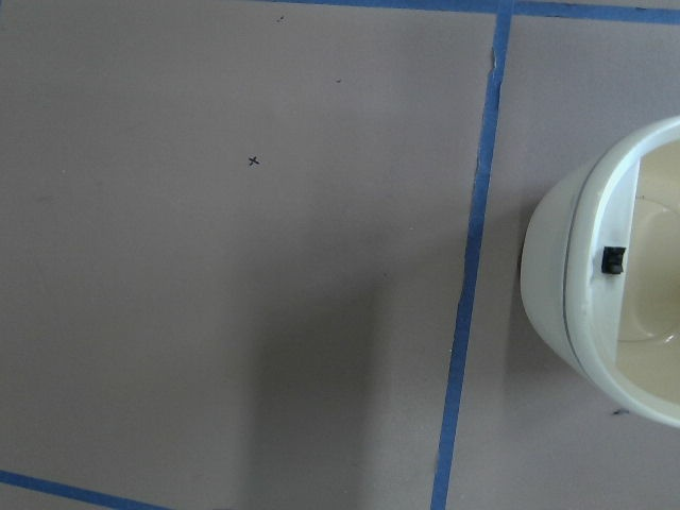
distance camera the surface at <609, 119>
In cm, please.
33.3
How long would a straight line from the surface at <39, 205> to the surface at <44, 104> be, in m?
0.082
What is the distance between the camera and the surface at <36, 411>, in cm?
39.6
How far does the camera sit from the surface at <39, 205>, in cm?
39.6
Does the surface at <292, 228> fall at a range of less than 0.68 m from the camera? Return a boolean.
true
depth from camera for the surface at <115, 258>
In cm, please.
38.6
